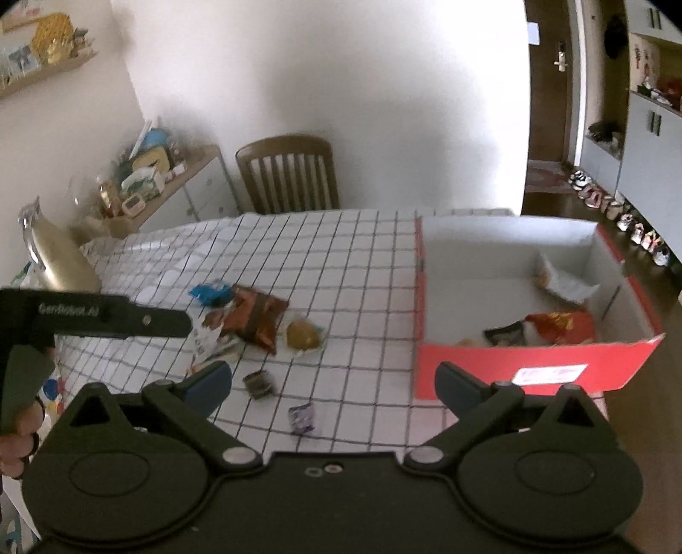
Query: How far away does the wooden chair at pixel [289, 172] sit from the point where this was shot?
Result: 122.4 cm
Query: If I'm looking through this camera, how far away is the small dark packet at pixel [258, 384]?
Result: 35.4 cm
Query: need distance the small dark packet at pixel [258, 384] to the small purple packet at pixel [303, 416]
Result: 6.7 cm
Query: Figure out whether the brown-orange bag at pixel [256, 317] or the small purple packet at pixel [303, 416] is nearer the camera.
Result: The small purple packet
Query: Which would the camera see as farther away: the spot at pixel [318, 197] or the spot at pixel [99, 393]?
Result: The spot at pixel [318, 197]
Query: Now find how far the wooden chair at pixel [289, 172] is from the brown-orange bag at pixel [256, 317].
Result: 97.0 cm
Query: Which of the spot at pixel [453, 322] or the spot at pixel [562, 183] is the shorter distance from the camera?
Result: The spot at pixel [453, 322]
